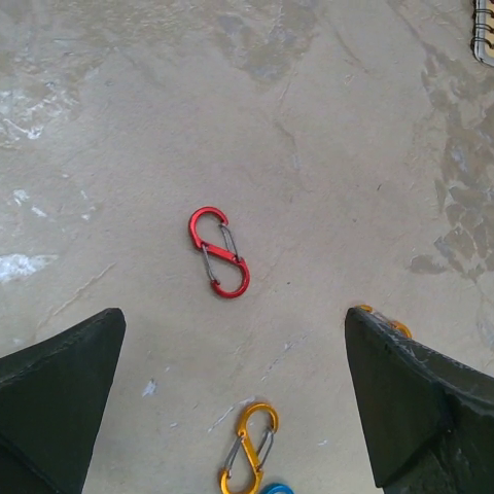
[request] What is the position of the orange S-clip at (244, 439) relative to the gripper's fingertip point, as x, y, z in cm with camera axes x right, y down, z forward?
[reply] 0.2, 7.7, 6.5
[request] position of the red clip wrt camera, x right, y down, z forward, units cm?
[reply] -1.5, 0.2, 21.7
